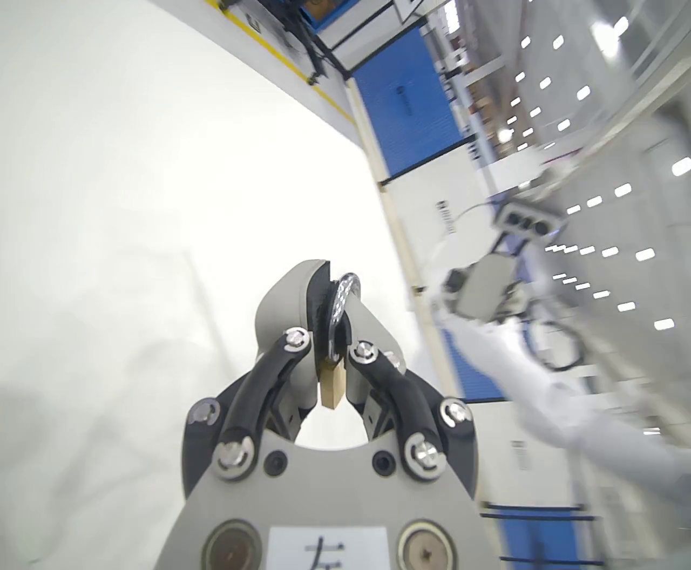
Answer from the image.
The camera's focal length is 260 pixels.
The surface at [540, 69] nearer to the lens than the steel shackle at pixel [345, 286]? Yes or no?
No
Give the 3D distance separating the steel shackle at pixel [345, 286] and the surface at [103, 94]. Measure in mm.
Roughly 253 millimetres.
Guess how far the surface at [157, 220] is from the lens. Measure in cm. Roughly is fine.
I'd say 21 centimetres.
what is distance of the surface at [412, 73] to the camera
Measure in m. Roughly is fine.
Close to 2.83 metres.
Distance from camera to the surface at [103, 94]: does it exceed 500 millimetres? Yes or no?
No
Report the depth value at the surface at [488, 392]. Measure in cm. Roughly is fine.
Somewhere near 309 centimetres.
